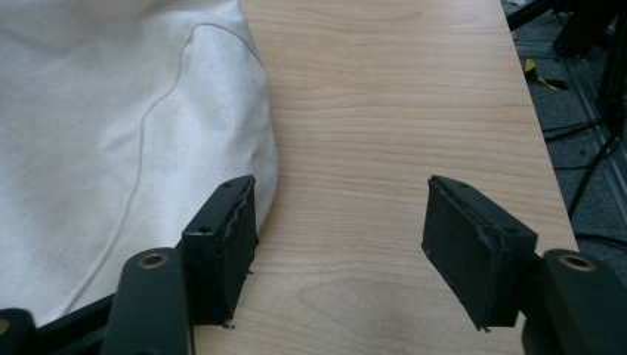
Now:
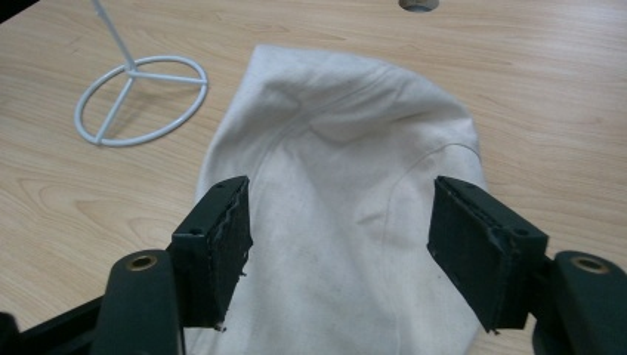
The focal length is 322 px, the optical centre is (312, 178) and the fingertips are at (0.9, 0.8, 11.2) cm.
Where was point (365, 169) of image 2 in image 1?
[115, 82]
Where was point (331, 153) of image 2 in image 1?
[47, 60]
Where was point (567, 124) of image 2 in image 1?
[386, 22]
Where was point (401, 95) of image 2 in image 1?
out of view
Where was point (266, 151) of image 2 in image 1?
out of view
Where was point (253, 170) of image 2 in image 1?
out of view
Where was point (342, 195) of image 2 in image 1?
[73, 117]
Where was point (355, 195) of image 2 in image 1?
[102, 119]
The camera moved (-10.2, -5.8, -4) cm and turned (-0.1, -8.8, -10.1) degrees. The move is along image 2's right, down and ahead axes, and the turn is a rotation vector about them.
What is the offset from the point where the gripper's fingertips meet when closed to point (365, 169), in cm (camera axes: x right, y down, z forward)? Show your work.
Match in image 1: (115, 82)
Lens distortion: small
Corrected for the turn = (115, 82) rotated by (0.1, 8.8, 10.1) degrees = (195, 62)
Disparity in x = 195 - 365 = -170 px
Pixels from centre = 195 - 312 = -117 px
Depth = (focal length * move right - pixels from centre * move ahead) / disparity = (322 * (-10.2) - (-117) * (-4)) / (-170) = (-3284.4 - 468) / (-170) = -3752.4 / (-170) = 22.1 cm
Right of the camera = (x - centre x) * depth / focal length = (365 - 312) * 22.1 / 322 = 3.6 cm
Down from the camera = (y - centre y) * depth / focal length = (169 - 178) * 22.1 / 322 = -0.6 cm
From the fingertips = (right, down, depth) - fingertips = (3.6, -0.6, 22.1) - (0.9, 0.8, 11.2) = (2.7, -1.4, 10.9) cm
Is that point where the fingertips would close? no
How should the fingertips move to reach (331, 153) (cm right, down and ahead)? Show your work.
Match in image 1: (47, 60)
Lens distortion: small
Corrected for the turn = (47, 60) rotated by (0.1, 8.8, 10.1) degrees = (142, 35)
Disparity in x = 142 - 331 = -189 px
Pixels from centre = 142 - 312 = -170 px
Depth = (focal length * move right - pixels from centre * move ahead) / disparity = (322 * (-10.2) - (-170) * (-4)) / (-189) = (-3284.4 - 680) / (-189) = -3964.4 / (-189) = 21.0 cm
Right of the camera = (x - centre x) * depth / focal length = (331 - 312) * 21.0 / 322 = 1.2 cm
Down from the camera = (y - centre y) * depth / focal length = (153 - 178) * 21.0 / 322 = -1.6 cm
From the fingertips = (right, down, depth) - fingertips = (1.2, -1.6, 21.0) - (0.9, 0.8, 11.2) = (0.3, -2.4, 9.8) cm
Is that point where the fingertips would close? no
